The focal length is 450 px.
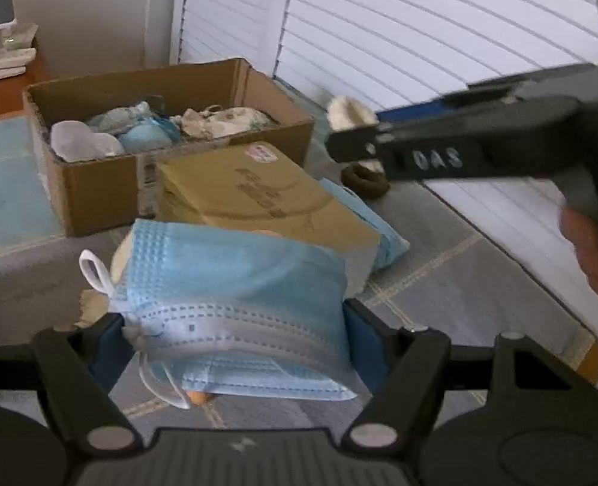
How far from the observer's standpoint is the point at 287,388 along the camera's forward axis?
0.134 m

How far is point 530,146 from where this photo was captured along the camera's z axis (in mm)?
136

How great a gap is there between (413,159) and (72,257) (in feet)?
0.793

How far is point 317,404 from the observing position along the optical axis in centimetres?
25.3

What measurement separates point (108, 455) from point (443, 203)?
0.429 metres

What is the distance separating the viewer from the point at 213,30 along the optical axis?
800mm

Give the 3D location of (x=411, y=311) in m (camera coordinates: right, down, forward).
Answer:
(0.084, 0.052, 0.325)

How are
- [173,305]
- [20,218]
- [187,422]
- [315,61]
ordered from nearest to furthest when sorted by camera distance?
[173,305]
[187,422]
[20,218]
[315,61]

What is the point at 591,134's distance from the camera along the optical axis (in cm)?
13.1

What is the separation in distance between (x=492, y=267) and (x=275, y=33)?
1.456ft

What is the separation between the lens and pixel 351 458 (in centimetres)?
5.9

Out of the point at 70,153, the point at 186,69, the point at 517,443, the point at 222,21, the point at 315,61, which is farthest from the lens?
the point at 222,21

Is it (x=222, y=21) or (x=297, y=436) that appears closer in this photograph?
(x=297, y=436)

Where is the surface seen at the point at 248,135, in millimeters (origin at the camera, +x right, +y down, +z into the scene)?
(-39, -83, 336)

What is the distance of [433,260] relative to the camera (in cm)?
37.0

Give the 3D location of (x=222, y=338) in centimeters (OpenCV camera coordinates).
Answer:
(-2.0, 2.5, 11.4)

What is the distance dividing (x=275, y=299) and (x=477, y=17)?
37.5cm

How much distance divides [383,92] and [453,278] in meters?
0.241

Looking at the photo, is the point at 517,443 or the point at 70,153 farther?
the point at 70,153

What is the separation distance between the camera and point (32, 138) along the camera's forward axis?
0.321 metres

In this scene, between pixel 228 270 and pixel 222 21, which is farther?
pixel 222 21

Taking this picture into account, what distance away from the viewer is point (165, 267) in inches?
4.72

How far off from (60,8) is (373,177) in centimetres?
81.6
